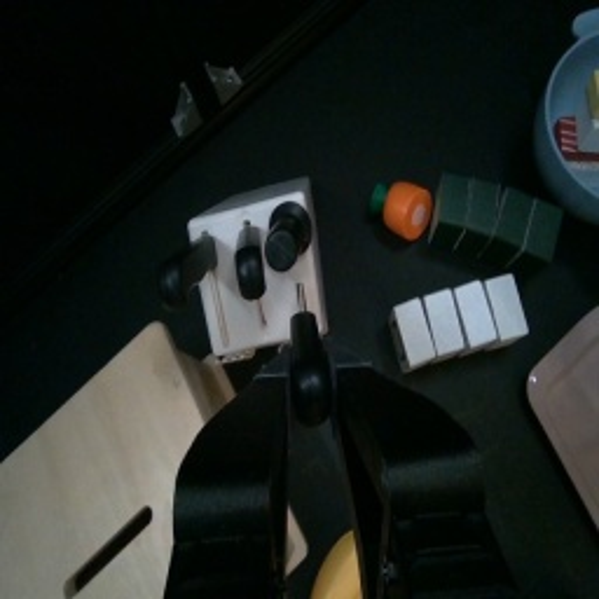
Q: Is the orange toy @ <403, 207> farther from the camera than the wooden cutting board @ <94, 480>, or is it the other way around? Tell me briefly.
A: The orange toy is the more distant one.
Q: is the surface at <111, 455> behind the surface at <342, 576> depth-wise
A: No
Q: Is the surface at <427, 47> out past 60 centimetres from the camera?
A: No
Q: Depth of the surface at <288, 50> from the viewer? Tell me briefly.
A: Around 40.6 centimetres.
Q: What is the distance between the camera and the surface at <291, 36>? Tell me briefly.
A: Depth: 40.2 centimetres.
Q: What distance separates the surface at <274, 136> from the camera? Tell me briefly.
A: About 40.4 centimetres.
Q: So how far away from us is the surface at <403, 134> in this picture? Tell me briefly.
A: Around 38.2 centimetres.
